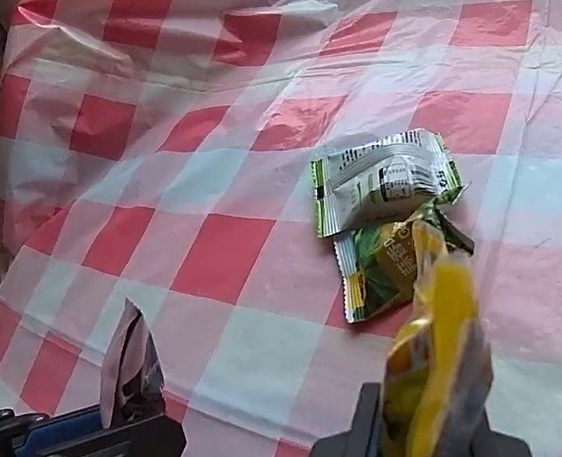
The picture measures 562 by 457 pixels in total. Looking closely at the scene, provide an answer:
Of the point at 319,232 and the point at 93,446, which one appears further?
the point at 319,232

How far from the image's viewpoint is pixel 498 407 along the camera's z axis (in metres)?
0.158

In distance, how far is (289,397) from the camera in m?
0.206

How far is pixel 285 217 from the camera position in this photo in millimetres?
277

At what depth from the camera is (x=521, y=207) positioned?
207 mm

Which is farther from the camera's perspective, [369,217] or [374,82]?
[374,82]

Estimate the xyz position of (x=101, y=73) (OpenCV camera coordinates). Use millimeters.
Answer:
(-177, -145, 429)

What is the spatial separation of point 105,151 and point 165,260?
0.185 m

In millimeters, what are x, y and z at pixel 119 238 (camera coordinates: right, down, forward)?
(-122, 5, 351)

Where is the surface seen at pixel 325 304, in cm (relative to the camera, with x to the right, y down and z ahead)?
(2.0, 3.5, 22.7)

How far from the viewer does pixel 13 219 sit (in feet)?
1.368

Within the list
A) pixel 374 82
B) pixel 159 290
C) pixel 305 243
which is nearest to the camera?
pixel 305 243

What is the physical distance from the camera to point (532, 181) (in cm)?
21.3

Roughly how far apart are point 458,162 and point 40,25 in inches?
15.44

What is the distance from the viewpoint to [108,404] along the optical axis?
0.498 ft

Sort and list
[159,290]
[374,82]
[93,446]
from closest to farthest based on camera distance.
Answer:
[93,446] → [159,290] → [374,82]

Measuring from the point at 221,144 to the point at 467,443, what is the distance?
0.308 metres

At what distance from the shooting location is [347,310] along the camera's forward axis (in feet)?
0.697

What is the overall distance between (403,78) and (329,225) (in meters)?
0.133

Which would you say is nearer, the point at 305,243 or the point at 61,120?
the point at 305,243

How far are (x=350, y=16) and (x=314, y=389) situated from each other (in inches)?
12.79

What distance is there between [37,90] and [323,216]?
1.054 ft

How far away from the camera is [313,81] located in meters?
0.362
